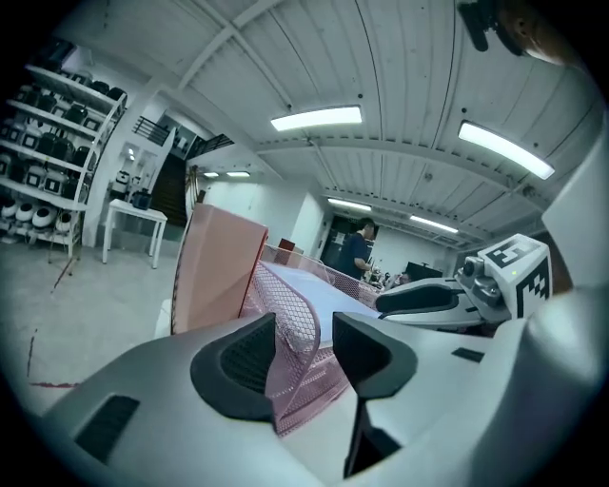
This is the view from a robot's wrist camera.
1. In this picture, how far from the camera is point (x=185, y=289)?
Roughly 12.5 centimeters
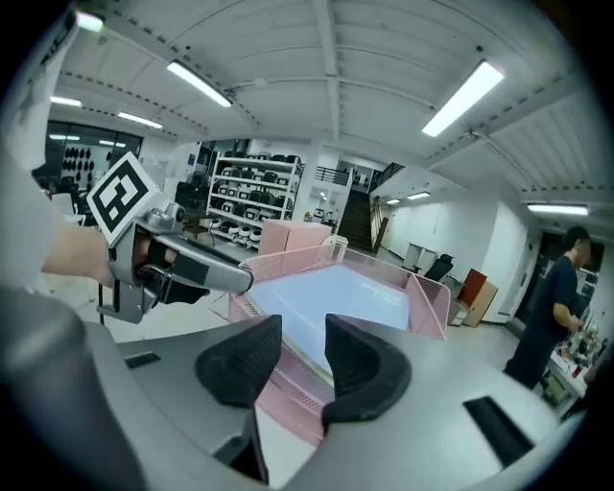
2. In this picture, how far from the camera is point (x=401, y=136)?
Roughly 196.3 centimeters
